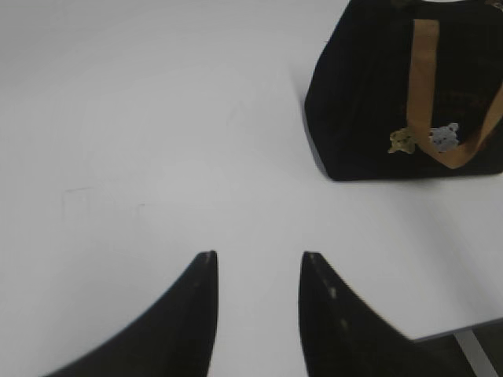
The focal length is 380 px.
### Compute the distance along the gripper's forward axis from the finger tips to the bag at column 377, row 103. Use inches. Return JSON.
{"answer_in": 8.6}

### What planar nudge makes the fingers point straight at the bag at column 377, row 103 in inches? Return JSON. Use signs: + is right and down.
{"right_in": 3.8, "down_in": -0.7}

